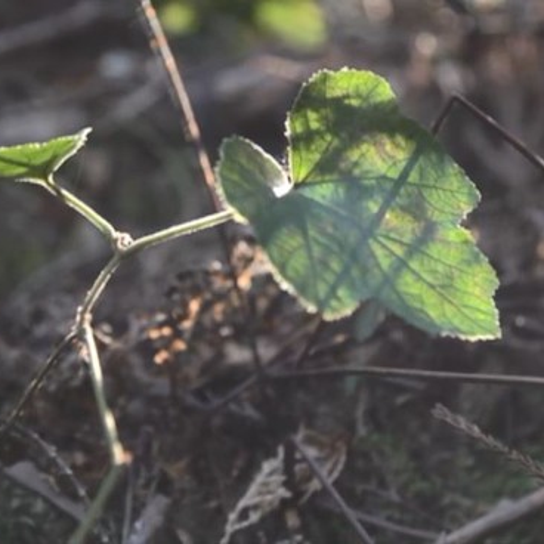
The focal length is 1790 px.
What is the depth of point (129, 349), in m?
0.46
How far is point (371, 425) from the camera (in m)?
0.47
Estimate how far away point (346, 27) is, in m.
0.70
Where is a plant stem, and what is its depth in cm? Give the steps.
Position in the image: (101, 399)
Edges: (85, 325), (119, 464)
Span in pixels = √((119 − 85)² + (464 − 325)²) = 143 px
Actual span ≈ 2.8 cm
Distance from the camera = focal length × actual span ÷ span in pixels = 1790 × 2.8 ÷ 143 = 35.0 cm
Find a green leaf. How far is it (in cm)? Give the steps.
Position in the image: (365, 212)
Edges: (232, 138), (498, 336)
Span in pixels = √((498 − 232)² + (336 − 138)²) = 332 px
Actual span ≈ 7.2 cm
Distance from the camera = focal length × actual span ÷ span in pixels = 1790 × 7.2 ÷ 332 = 38.8 cm
